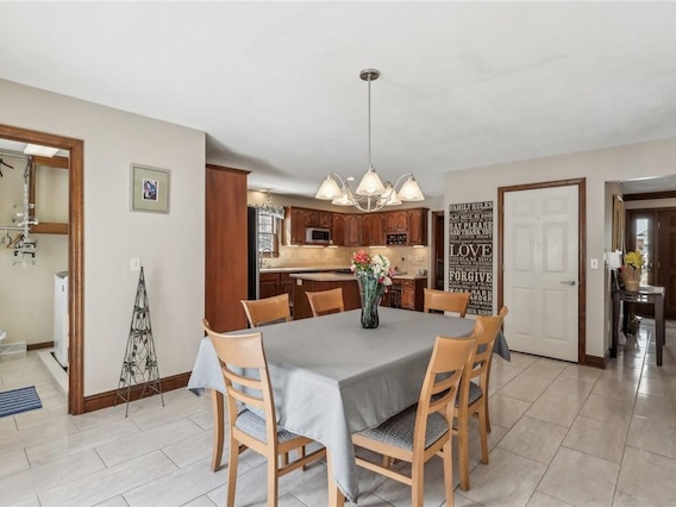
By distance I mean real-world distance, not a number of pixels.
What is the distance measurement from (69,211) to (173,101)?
115 cm

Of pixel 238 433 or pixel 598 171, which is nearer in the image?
pixel 238 433

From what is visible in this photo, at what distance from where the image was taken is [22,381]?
11.8ft

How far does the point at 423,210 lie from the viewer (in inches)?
310

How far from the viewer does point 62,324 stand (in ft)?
13.0

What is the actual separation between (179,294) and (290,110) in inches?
75.8

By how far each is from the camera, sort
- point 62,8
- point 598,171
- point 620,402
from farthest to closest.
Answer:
1. point 598,171
2. point 620,402
3. point 62,8

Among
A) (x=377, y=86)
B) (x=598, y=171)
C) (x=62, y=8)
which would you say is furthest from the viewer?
(x=598, y=171)

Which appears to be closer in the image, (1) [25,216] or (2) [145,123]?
(2) [145,123]

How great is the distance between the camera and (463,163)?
15.9ft

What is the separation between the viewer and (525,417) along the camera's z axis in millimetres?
2901

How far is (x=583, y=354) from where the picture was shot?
13.9ft

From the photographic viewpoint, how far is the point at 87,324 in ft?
9.71

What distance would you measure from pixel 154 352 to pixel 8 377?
65.8 inches

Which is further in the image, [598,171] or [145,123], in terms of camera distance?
[598,171]

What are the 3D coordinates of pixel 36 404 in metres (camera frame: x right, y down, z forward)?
(-2.46, 1.23, 3.10)

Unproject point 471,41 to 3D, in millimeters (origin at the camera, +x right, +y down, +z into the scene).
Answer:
(730, -1157, 2049)

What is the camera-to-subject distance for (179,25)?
1.93m

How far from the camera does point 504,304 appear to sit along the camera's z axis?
15.8ft

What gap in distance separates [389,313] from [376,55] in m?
1.85

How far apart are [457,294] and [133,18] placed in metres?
2.86

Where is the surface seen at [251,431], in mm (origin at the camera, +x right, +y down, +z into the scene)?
(-411, 848, 1804)

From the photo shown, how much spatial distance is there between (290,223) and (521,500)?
242 inches
